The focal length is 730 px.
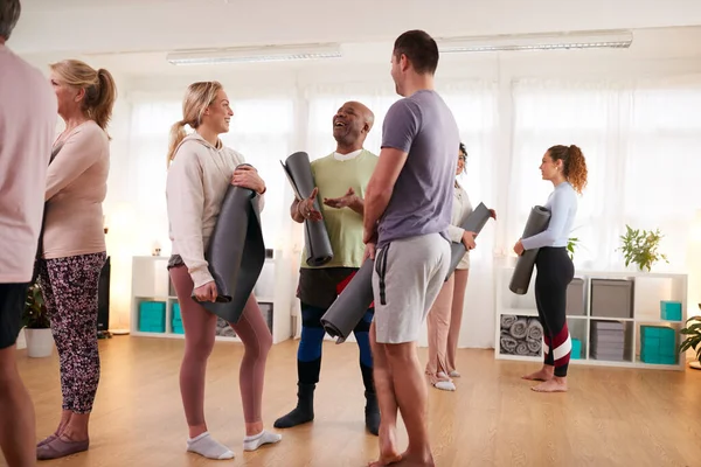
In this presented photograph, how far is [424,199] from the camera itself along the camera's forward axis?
2.41m

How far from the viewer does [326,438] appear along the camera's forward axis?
3.15 metres

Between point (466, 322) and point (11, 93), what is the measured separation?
5.18 m

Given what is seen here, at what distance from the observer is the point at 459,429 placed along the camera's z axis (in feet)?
11.2

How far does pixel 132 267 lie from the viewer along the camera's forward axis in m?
6.57

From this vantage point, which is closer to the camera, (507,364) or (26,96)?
(26,96)

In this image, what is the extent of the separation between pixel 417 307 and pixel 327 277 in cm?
90

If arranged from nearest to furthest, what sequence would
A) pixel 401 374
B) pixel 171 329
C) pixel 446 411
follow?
pixel 401 374 < pixel 446 411 < pixel 171 329

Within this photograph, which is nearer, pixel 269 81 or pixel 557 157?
pixel 557 157

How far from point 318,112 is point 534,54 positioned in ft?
6.62

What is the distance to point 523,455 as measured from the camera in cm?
299

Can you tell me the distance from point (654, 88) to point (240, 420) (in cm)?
470

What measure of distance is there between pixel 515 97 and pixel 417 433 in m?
4.59

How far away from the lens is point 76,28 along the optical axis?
5.64 meters

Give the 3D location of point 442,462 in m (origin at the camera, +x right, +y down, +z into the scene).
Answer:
(0.36, 0.90, 2.85)

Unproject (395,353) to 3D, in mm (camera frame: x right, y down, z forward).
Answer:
(151, 402, 2453)

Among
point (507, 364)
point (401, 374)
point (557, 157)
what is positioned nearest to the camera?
point (401, 374)

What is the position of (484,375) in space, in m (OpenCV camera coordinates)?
(0.91, 0.97, 4.99)

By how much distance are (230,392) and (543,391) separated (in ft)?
6.11

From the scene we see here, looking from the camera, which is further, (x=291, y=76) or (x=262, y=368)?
(x=291, y=76)

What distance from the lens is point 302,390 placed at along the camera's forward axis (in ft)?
11.3

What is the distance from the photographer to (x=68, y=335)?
281cm

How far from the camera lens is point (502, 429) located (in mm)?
3438
